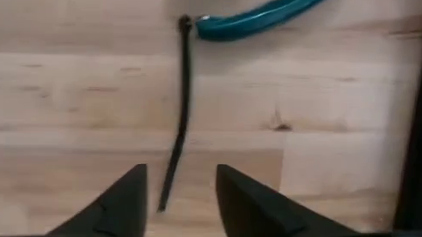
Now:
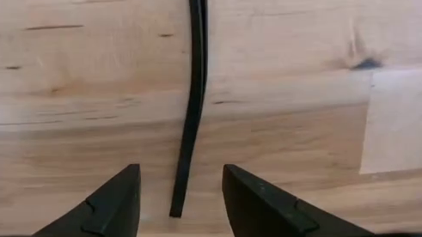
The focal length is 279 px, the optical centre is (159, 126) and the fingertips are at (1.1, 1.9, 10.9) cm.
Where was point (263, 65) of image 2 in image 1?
[220, 123]
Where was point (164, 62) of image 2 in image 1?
[162, 115]
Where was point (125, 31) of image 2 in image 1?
[142, 95]
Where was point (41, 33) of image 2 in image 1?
[94, 92]
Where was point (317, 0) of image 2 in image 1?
[254, 89]
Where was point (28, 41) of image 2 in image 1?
[85, 95]
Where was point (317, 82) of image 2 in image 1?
[252, 136]
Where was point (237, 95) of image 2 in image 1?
[203, 139]
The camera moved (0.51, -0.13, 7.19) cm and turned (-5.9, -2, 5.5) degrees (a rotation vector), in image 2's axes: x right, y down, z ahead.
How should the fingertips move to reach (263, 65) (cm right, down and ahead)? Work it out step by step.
In image 1: (220, 123)
Lens distortion: small
Corrected for the turn = (220, 123) rotated by (5.9, 2, -5.5) degrees = (229, 88)
Parallax in x = 229 - 263 = -34 px
Pixels from centre = 229 - 159 = 70 px
Depth = (focal length * move right - pixels from centre * move ahead) / parallax = (279 * 0.51 - 70 * 7.19) / (-34) = (142.29 - 503.3) / (-34) = -361.01 / (-34) = 10.6 cm
Right of the camera = (x - centre x) * depth / focal length = (263 - 159) * 10.6 / 279 = 4.0 cm
Down from the camera = (y - centre y) * depth / focal length = (65 - 126) * 10.6 / 279 = -2.3 cm
From the fingertips = (right, down, depth) - fingertips = (4.0, -2.3, 10.6) - (1.1, 1.9, 10.9) = (2.9, -4.2, -0.3) cm
If I closed now, would that point be between the fingertips? no
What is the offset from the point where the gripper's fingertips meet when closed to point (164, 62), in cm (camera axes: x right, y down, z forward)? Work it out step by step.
In image 1: (162, 115)
Lens distortion: small
Corrected for the turn = (162, 115) rotated by (5.9, 2, -5.5) degrees = (169, 85)
Parallax in y = 85 - 62 = 23 px
Pixels from centre = 85 - 126 = -41 px
Depth = (focal length * move down - pixels from centre * move ahead) / parallax = (279 * (-0.13) - (-41) * 7.19) / 23 = (-36.27 - (-294.79)) / 23 = 258.52 / 23 = 11.2 cm
Right of the camera = (x - centre x) * depth / focal length = (164 - 159) * 11.2 / 279 = 0.2 cm
Down from the camera = (y - centre y) * depth / focal length = (62 - 126) * 11.2 / 279 = -2.6 cm
From the fingertips = (right, down, depth) - fingertips = (0.2, -2.6, 11.2) - (1.1, 1.9, 10.9) = (-0.9, -4.5, 0.3) cm
If I closed now, would that point be between the fingertips? no
